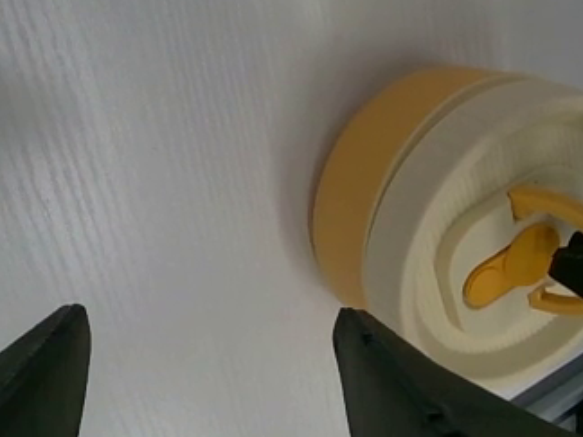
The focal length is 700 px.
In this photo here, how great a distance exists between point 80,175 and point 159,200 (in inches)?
1.22

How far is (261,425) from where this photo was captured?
1.016ft

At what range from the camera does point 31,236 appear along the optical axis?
8.84 inches

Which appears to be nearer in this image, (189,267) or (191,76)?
(191,76)

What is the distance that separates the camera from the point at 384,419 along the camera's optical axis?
11.2 cm

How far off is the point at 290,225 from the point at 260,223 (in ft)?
0.047

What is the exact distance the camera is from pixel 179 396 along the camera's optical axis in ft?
0.916

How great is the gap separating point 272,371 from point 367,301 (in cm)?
6.8

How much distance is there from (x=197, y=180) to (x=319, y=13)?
0.247 feet

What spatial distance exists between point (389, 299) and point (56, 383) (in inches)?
5.77

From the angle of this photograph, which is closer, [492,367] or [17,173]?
[17,173]

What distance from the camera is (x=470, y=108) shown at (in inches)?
9.51

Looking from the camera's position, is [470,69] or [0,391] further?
[470,69]

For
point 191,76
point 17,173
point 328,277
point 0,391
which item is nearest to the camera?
point 0,391

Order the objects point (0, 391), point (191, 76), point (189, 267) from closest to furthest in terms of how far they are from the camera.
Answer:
point (0, 391), point (191, 76), point (189, 267)

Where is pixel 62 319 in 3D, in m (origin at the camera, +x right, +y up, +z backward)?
(-0.043, -0.019, -0.129)

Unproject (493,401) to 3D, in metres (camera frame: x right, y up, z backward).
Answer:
(0.027, -0.025, -0.096)

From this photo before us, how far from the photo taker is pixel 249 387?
0.298m

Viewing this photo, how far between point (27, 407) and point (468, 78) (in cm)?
20.5

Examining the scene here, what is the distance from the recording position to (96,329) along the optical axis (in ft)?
0.816

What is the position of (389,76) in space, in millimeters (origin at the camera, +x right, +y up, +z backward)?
(38, 56, -285)

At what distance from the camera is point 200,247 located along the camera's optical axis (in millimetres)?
262

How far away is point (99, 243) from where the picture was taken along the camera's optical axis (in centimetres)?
23.9
